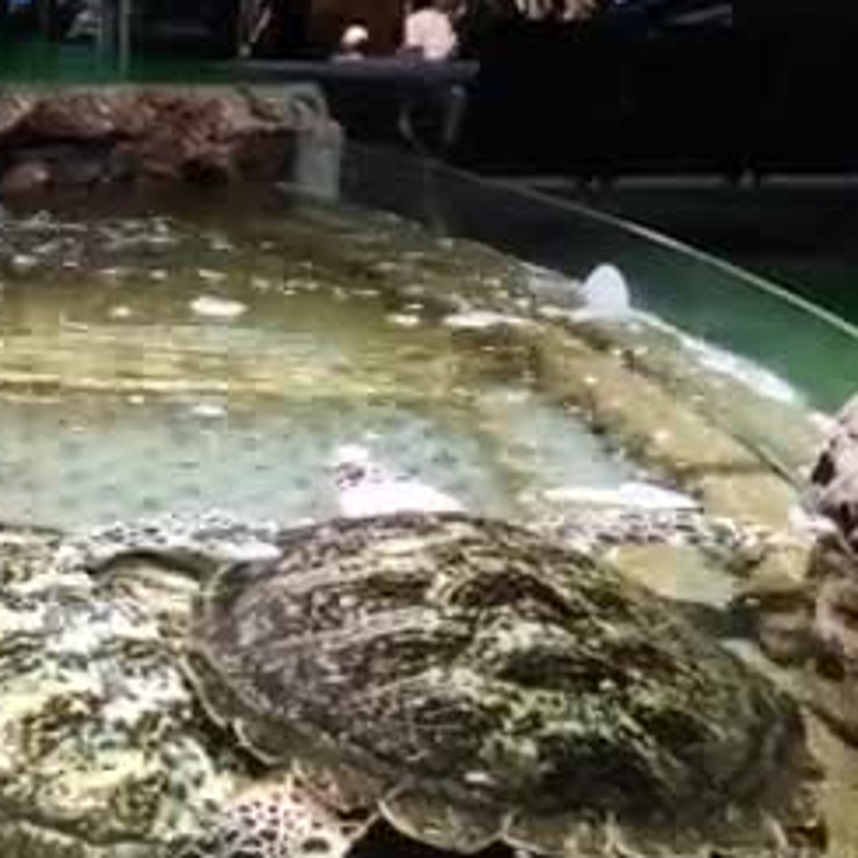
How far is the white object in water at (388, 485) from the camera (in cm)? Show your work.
Opposite edges: (336, 509), (462, 503)
Physical span ≈ 30.7 cm
Span in pixels = sqrt((462 - 336)^2 + (509 - 503)^2) = 126 px
Focal length ≈ 1550 px
Distance from the camera = focal length * physical span / span in pixels = 1550 * 30.7 / 126 = 377.7 cm
